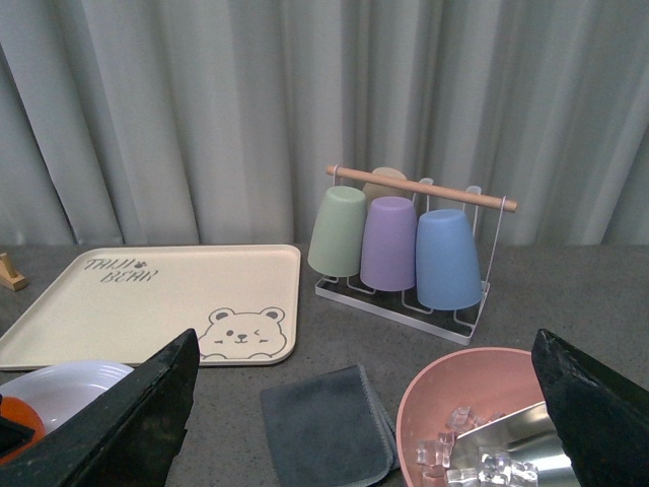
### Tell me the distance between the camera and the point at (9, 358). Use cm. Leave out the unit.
50.7

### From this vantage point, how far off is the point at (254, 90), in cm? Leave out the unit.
61.1

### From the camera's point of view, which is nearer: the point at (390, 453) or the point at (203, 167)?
point at (390, 453)

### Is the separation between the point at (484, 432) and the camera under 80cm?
yes

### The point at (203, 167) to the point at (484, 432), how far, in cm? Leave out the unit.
56.8

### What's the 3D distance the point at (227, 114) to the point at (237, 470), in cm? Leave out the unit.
49.0

